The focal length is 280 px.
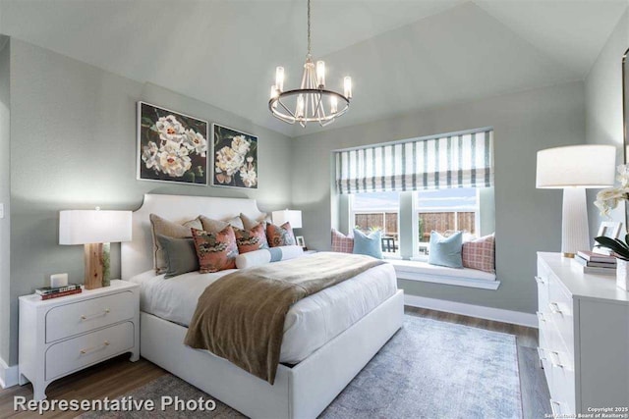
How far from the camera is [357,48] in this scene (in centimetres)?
333

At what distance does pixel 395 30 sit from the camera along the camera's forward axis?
305cm

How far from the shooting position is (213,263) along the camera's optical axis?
2.46 m

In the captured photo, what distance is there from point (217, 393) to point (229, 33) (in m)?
3.19

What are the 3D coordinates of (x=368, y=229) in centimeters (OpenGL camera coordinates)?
(84, -31, -447)

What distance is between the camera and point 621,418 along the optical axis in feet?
3.50

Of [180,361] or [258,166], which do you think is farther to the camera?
[258,166]

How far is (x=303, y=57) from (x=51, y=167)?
2.78 metres

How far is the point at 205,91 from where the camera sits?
3.38 m

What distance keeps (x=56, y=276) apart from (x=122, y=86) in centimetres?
179

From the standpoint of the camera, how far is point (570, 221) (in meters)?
1.95

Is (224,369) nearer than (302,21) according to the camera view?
Yes

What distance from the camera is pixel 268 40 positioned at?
314 cm

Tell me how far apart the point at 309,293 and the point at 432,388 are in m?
1.15

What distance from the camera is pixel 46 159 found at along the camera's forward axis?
2258mm

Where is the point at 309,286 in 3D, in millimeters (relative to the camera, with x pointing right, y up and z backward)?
(-35, -495, -1835)

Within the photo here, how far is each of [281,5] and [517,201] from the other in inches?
125

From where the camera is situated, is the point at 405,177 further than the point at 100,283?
Yes

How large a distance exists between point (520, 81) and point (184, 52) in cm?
353

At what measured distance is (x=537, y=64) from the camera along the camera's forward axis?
9.30 ft

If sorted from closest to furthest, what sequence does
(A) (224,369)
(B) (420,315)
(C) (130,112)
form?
(A) (224,369) < (C) (130,112) < (B) (420,315)

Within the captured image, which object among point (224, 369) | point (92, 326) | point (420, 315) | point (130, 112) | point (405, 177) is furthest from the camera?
point (405, 177)

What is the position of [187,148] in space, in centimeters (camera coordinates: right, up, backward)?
(-147, 70, -328)
